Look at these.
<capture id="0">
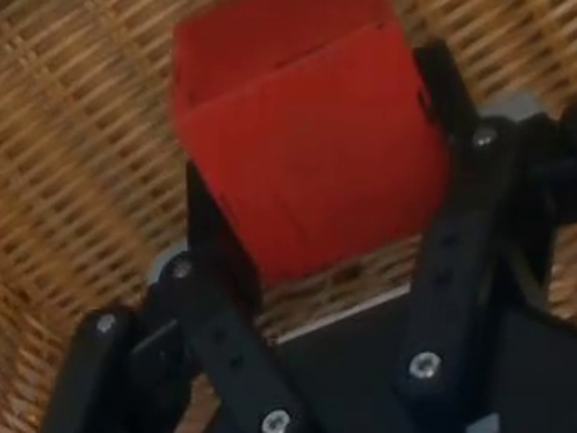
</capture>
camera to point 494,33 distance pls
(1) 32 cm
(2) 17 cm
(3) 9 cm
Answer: 1
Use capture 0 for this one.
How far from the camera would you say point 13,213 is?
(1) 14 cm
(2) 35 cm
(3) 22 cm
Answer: 2
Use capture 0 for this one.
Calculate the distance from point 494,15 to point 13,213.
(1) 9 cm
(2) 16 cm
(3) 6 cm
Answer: 2
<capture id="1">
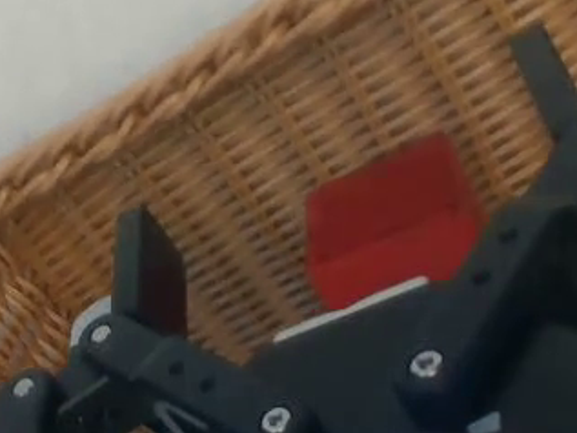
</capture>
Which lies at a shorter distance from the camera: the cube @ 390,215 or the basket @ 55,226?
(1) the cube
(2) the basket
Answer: 1
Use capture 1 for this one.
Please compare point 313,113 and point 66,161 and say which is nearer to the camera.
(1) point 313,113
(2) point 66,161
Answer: 2
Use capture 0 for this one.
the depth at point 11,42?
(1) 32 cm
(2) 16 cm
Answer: 1
